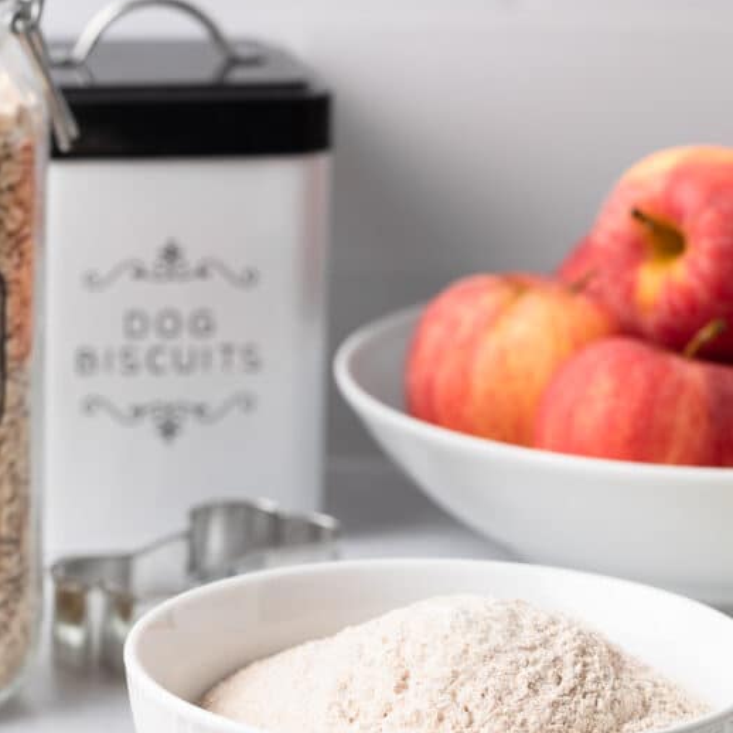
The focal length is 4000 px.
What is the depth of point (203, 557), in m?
1.453
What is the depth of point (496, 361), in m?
1.464
